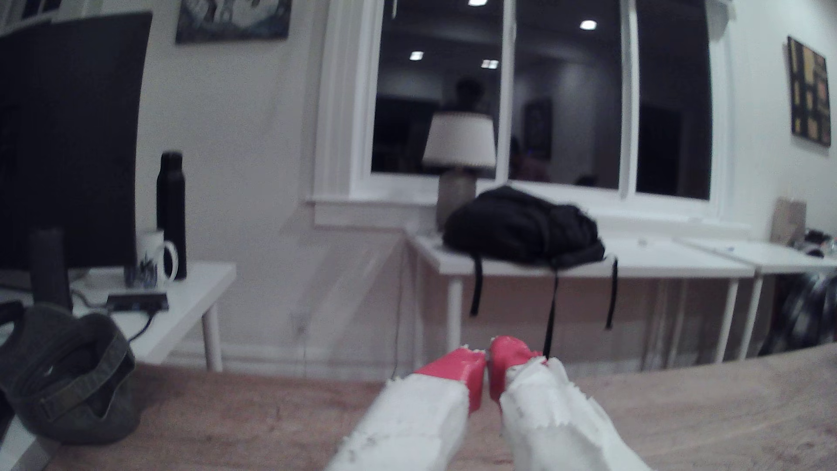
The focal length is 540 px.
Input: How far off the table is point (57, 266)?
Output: 12 cm
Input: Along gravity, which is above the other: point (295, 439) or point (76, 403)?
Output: point (76, 403)
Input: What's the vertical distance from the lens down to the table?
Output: 26 cm
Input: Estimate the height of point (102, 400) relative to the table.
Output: 4 cm
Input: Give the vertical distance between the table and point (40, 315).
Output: 7 cm
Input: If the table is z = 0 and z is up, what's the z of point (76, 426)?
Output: 3 cm
